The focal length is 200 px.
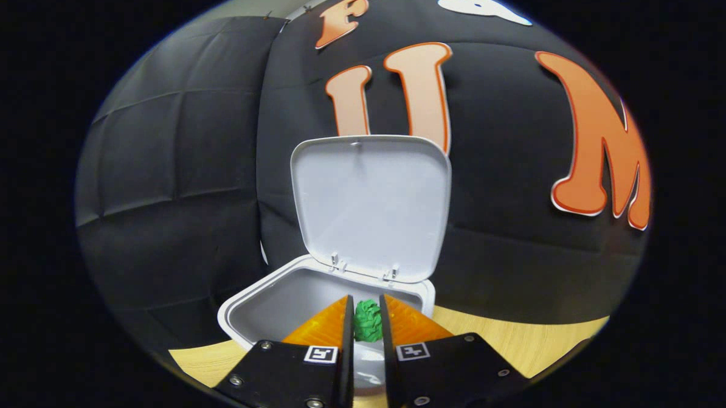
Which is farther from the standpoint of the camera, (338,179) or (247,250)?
(247,250)

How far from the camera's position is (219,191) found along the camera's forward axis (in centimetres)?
53.7

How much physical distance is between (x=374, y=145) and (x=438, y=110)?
7.27 inches

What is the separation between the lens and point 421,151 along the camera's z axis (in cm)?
19.0

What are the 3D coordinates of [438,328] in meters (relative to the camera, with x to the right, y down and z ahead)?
(0.041, 0.076, 0.080)

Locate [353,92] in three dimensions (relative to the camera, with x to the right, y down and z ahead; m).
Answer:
(-0.019, -0.284, 0.372)

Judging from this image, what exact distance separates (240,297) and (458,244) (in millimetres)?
380

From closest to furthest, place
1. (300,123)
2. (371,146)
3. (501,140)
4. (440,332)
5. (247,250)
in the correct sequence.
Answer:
(440,332)
(371,146)
(501,140)
(300,123)
(247,250)

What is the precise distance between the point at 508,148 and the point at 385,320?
13.80 inches

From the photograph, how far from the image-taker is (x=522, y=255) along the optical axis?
11.57 inches

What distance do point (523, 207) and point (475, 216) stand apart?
105mm

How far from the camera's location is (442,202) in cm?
20.2

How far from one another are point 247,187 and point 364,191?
0.584m

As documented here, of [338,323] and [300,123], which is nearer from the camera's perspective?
[338,323]

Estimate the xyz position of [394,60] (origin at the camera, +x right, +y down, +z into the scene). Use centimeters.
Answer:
(6.5, -32.0, 28.2)

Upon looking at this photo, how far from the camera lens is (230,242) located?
0.597 m

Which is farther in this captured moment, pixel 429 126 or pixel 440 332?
pixel 429 126

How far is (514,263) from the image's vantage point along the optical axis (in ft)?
1.008

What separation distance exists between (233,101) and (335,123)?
39.5 cm

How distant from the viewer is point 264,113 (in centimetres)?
51.0

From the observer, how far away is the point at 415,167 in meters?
0.199

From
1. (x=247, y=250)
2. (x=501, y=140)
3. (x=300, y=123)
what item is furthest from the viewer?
(x=247, y=250)

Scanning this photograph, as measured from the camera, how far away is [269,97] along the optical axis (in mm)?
485
